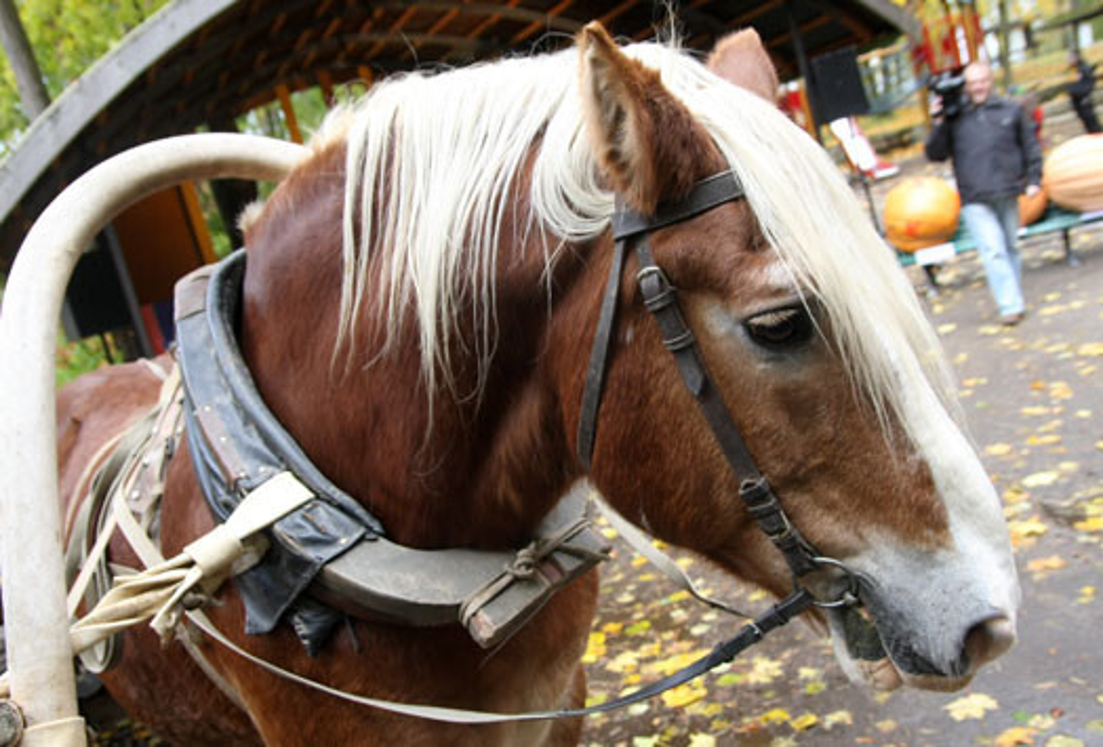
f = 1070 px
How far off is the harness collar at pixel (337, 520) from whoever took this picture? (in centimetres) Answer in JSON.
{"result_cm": 133.7}

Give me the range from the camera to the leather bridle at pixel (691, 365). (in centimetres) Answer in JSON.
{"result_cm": 117.3}

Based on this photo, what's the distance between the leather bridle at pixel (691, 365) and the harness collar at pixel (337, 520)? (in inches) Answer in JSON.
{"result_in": 19.3}

